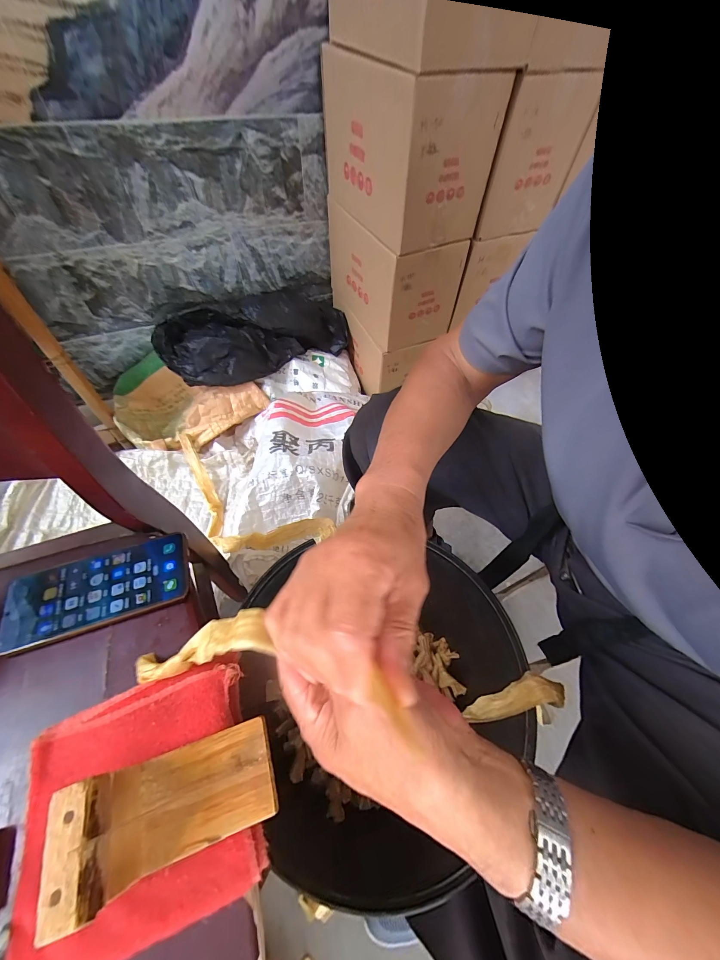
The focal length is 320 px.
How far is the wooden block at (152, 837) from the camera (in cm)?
21.0
